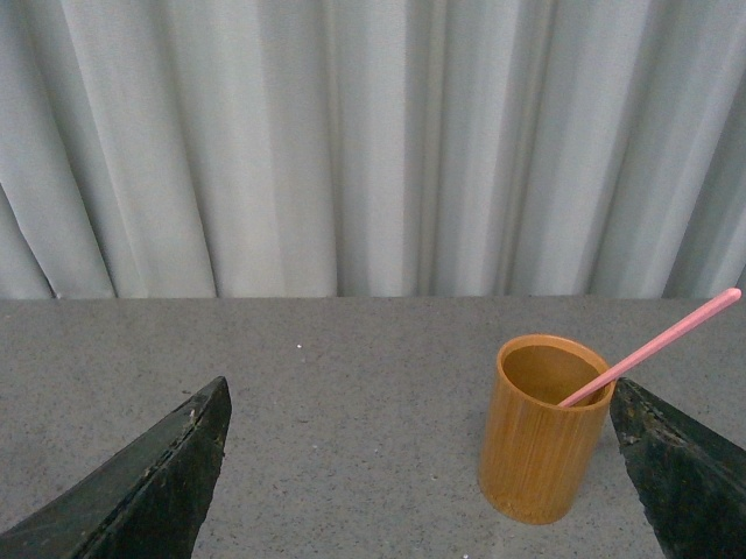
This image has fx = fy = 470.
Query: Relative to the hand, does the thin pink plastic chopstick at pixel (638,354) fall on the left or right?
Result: right
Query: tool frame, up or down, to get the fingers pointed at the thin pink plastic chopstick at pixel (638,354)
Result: down
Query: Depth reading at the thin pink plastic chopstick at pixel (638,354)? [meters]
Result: 0.307
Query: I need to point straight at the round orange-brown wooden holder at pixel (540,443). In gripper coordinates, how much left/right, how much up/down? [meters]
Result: 0.108 to the right; 0.189 down
